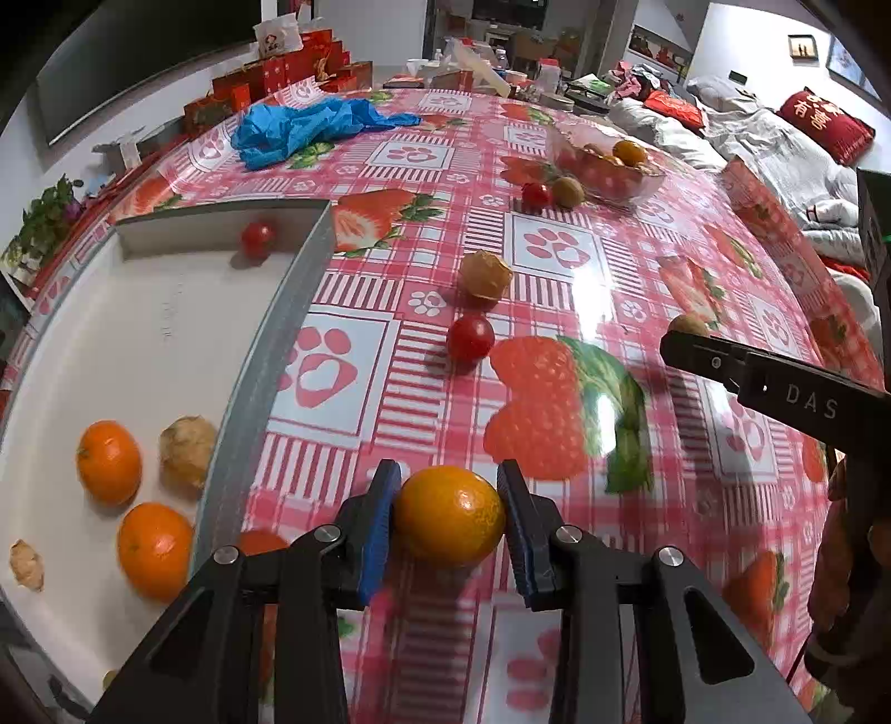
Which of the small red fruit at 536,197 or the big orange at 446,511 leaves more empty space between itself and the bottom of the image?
the small red fruit
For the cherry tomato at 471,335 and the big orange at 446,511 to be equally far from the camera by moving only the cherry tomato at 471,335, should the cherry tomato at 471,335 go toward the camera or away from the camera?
toward the camera
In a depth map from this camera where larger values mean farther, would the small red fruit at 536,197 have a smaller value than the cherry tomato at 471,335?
no
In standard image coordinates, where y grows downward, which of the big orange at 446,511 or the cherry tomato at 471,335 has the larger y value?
the big orange
